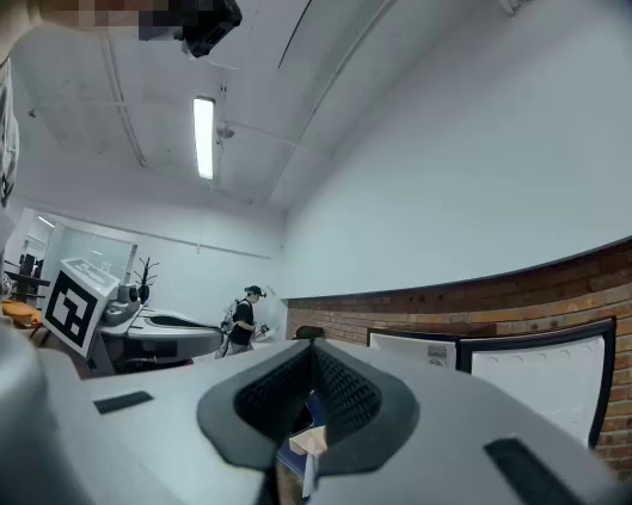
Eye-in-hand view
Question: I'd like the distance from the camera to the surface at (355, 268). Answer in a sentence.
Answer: The surface at (355, 268) appears at a camera distance of 132.0 cm.

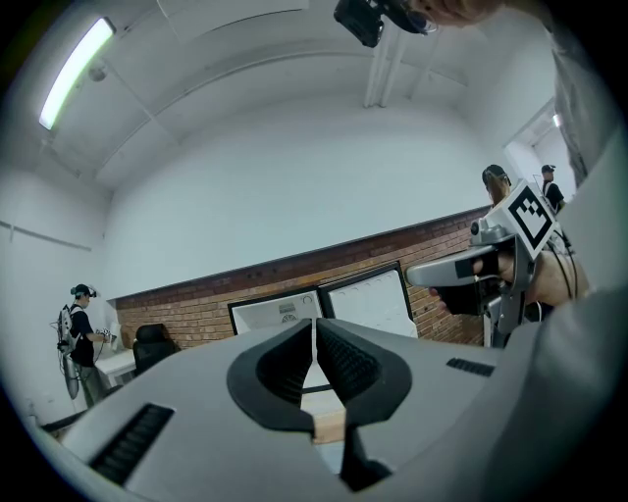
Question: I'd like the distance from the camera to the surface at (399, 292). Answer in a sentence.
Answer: The surface at (399, 292) appears at a camera distance of 59.2 cm.

